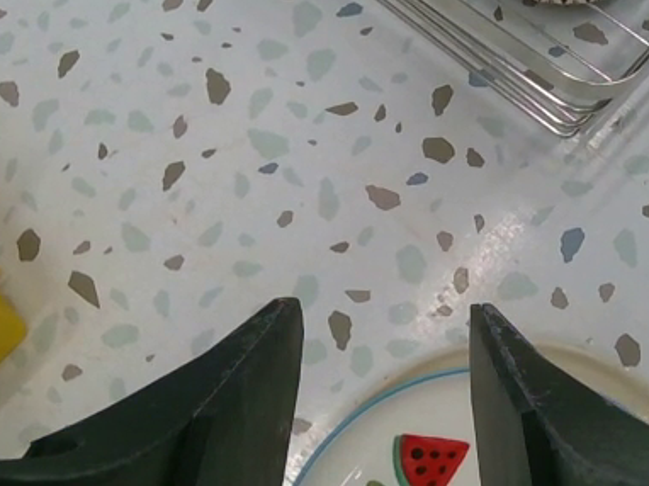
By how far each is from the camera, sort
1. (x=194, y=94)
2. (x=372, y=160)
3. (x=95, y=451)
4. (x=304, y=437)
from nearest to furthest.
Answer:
(x=95, y=451), (x=304, y=437), (x=372, y=160), (x=194, y=94)

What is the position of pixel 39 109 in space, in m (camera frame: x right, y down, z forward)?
(-0.172, -0.082, 0.426)

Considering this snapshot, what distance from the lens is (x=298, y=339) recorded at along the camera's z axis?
0.471 feet

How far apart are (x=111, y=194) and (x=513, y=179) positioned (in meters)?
0.230

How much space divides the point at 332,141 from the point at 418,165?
5.2 cm

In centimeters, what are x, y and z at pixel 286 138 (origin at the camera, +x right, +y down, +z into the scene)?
(-2.1, -6.0, 38.4)

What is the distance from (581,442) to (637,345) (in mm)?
275

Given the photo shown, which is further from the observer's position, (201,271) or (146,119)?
(146,119)

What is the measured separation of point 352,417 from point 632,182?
0.620 feet

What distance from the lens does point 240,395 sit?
0.097m

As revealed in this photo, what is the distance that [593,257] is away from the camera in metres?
0.329

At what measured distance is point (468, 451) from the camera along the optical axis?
30.8 cm

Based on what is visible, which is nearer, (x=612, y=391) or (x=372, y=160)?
(x=612, y=391)

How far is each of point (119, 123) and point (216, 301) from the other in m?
0.127

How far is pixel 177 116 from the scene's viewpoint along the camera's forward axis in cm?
40.3

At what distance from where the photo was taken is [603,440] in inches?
2.86

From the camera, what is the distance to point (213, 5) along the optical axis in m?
0.417

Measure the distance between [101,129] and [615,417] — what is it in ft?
1.256

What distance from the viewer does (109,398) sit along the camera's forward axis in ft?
1.222

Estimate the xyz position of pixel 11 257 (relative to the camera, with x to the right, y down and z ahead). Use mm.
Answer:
(-177, 7, 405)

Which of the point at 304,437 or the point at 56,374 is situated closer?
the point at 304,437

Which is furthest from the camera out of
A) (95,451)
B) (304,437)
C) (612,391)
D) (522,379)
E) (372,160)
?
(372,160)

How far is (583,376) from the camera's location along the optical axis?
307mm
